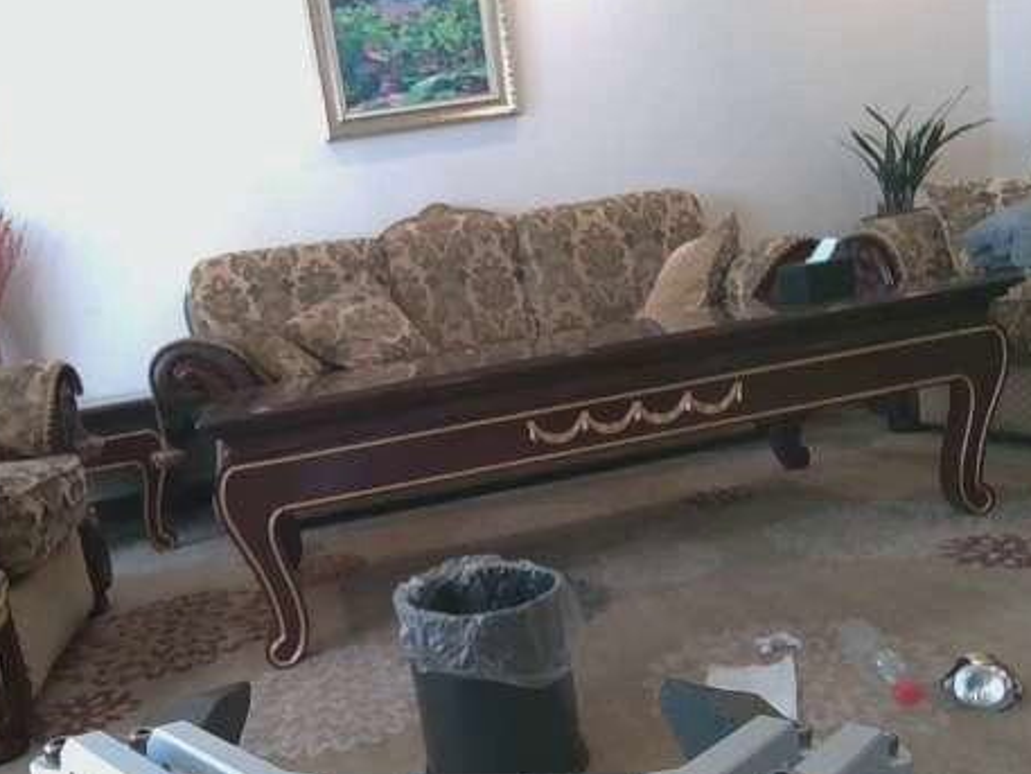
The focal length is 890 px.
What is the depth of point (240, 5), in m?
3.406
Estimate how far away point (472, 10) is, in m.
3.529
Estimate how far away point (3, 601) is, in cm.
151.4
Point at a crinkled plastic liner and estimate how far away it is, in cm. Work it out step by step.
Location: (515, 635)
Edge pixels: (396, 604), (575, 630)
Size in pixels = sqrt((575 - 396)**2 + (630 - 604)**2) = 181 px
True size ~ 23.1 cm
Depth = focal length * true size / size in pixels = 890 * 23.1 / 181 = 113.6 cm
